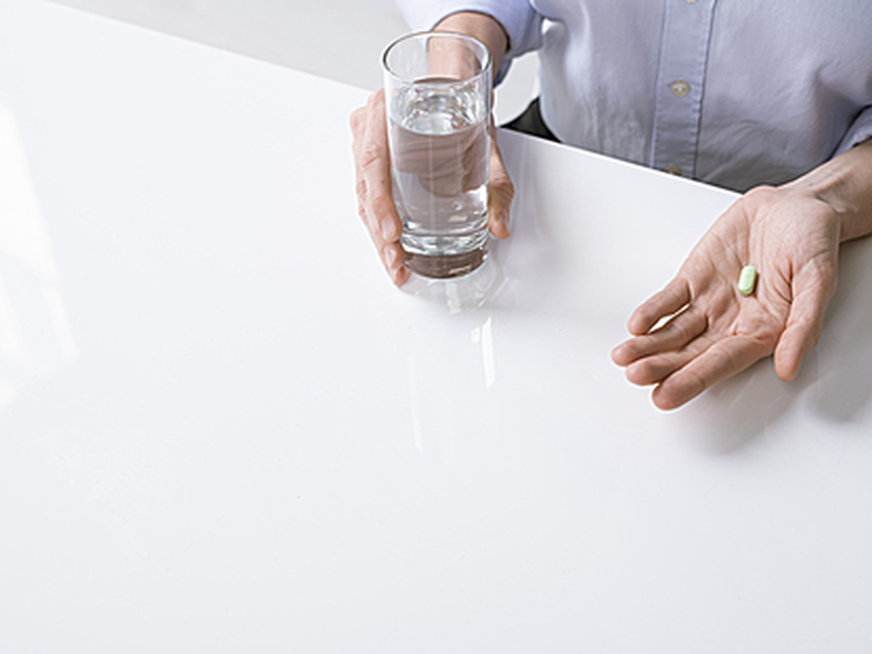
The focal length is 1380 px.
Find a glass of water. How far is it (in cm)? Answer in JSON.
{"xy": [441, 149], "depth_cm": 79.8}
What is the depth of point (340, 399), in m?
0.776
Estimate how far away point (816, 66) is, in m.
0.991
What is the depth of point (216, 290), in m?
0.839
